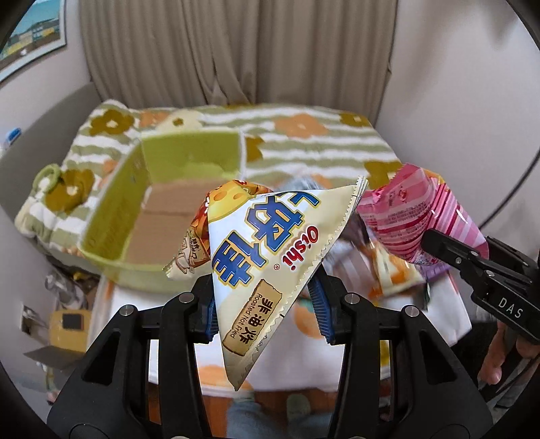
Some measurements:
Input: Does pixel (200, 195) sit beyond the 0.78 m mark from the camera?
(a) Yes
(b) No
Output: (b) No
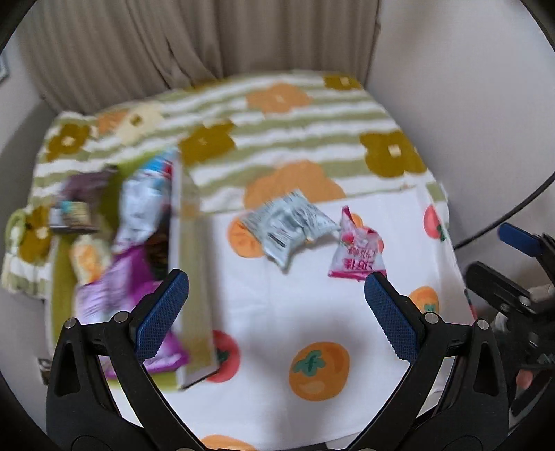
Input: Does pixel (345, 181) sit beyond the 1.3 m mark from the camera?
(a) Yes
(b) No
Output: (b) No
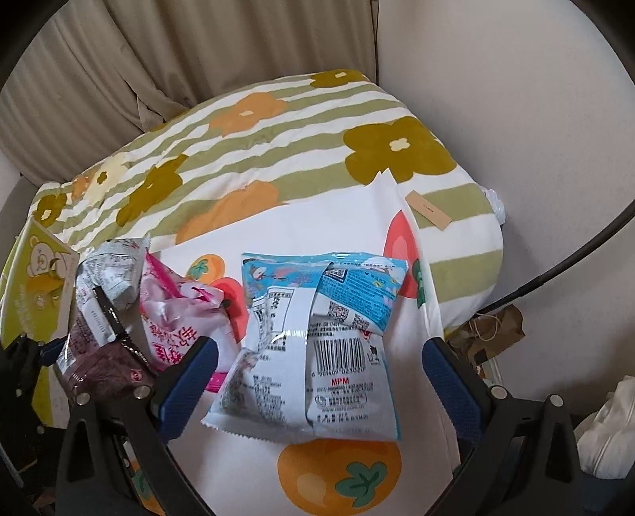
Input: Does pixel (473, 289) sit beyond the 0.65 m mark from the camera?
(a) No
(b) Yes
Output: (a) No
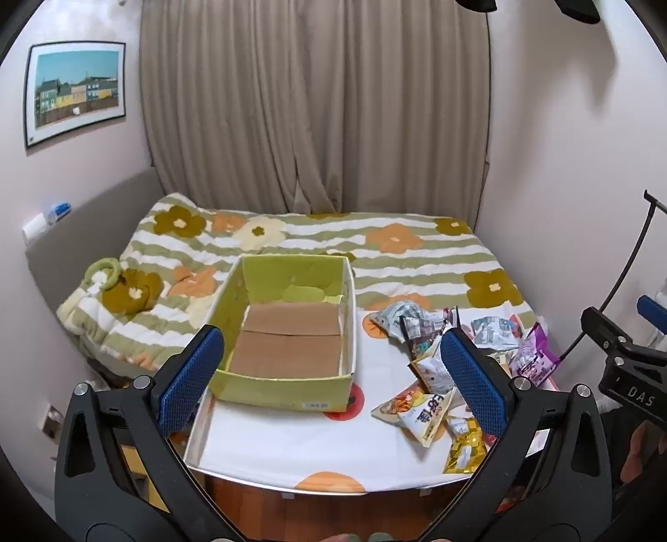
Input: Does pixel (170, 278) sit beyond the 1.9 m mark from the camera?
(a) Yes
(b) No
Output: (b) No
